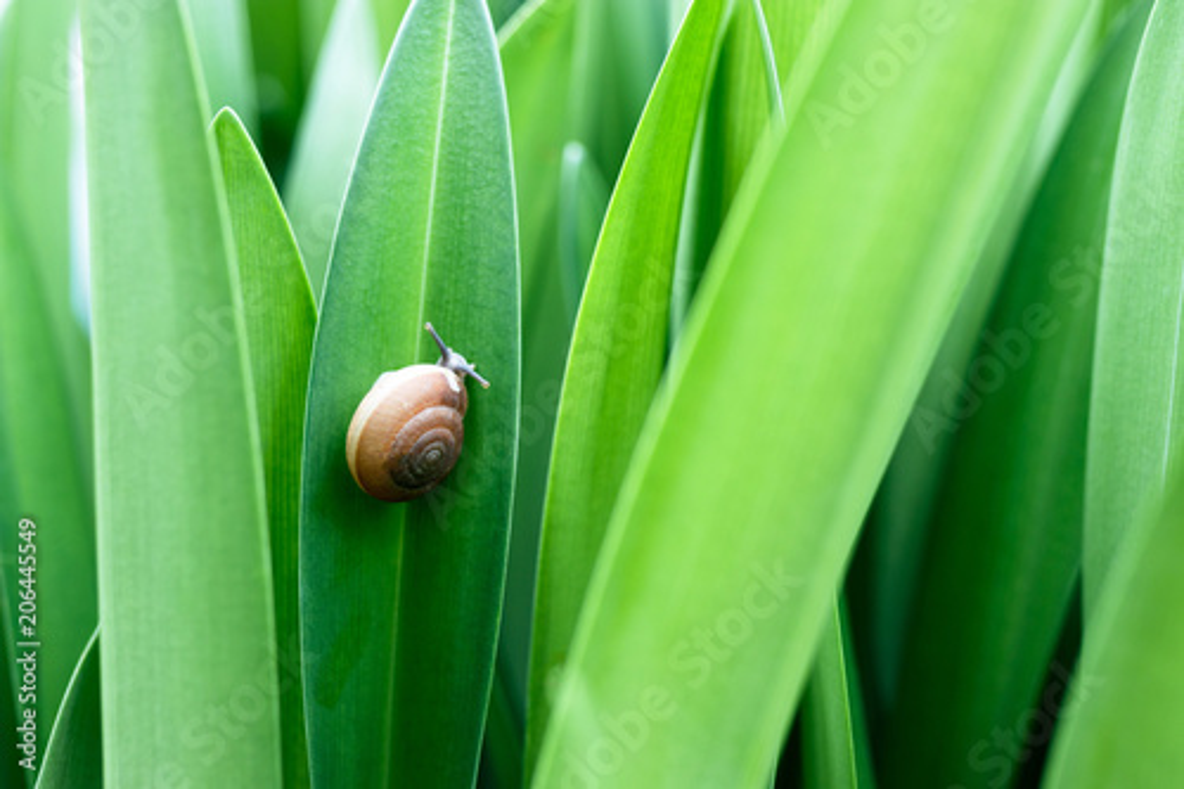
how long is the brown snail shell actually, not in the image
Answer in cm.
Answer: 2.2 cm
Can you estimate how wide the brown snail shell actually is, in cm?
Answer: 1.5 cm
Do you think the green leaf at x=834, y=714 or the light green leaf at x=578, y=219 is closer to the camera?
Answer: the green leaf
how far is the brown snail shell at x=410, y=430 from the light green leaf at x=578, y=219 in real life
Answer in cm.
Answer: 5.2 cm
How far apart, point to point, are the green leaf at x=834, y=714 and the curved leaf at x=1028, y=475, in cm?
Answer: 6.3 cm
